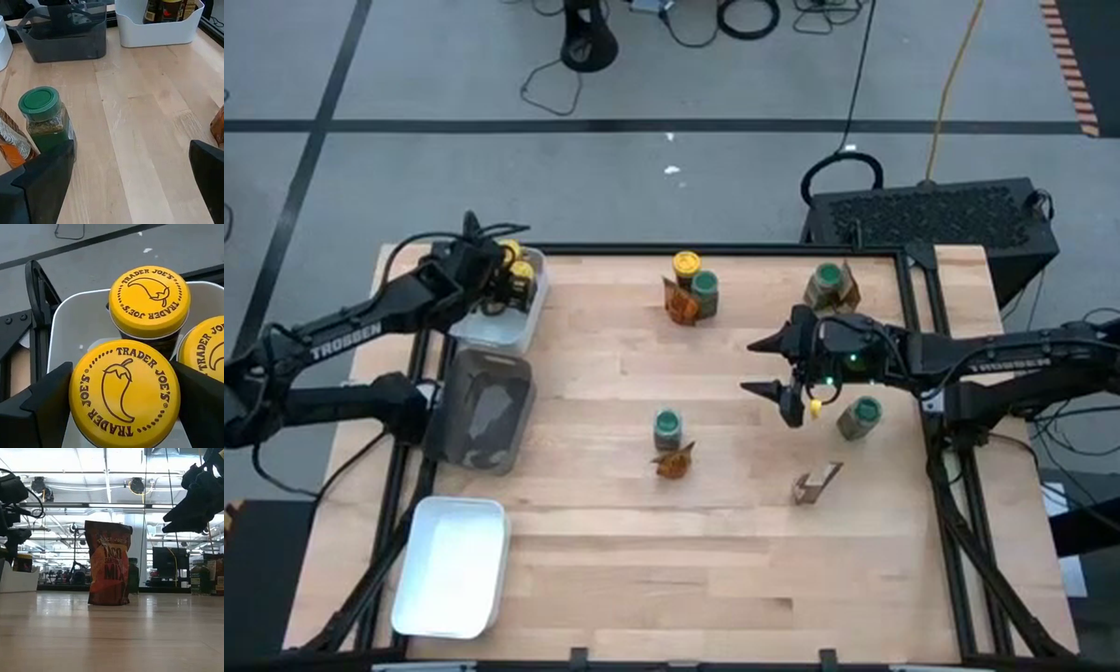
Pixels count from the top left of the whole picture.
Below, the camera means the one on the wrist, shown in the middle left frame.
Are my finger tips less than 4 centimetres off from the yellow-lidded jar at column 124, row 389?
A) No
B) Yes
B) Yes
